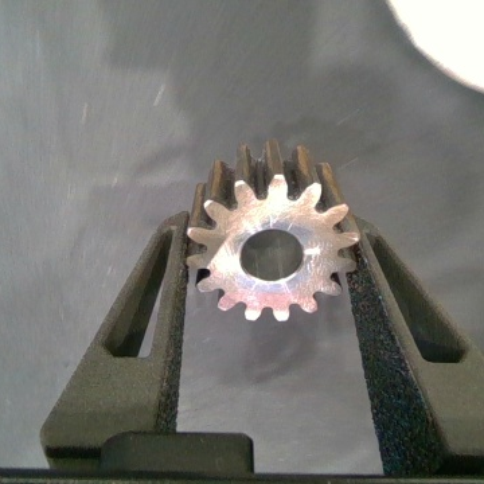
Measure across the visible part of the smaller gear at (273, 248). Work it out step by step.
Real size ≈ 4.5 cm
Edges: (214, 167), (316, 306)
Size in the image = √((316 − 214)² + (306 − 167)²) = 172 px
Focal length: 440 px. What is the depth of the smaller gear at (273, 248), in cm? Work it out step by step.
Depth = focal length × real size / size in the image = 440 × 4.5 / 172 = 11.5 cm
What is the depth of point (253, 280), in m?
0.111
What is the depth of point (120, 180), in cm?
14.7
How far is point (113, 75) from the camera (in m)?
0.131
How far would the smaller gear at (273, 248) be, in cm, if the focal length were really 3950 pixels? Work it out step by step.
Depth = focal length × real size / size in the image = 3950 × 4.5 / 172 = 103.3 cm
